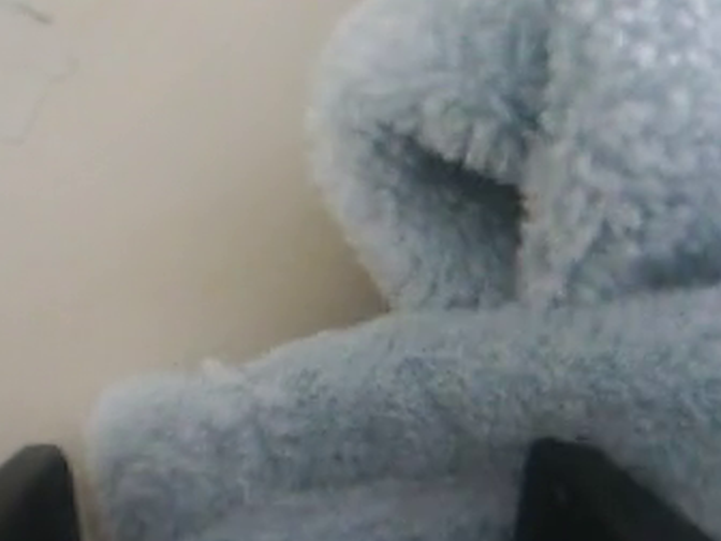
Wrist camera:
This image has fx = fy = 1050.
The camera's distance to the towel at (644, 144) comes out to 9.6 cm.
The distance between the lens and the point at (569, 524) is 10.3 cm.
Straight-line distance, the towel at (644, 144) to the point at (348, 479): 4.9 cm.
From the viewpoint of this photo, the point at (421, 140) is 10.9 cm away.
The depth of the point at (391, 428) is 11.6 cm.
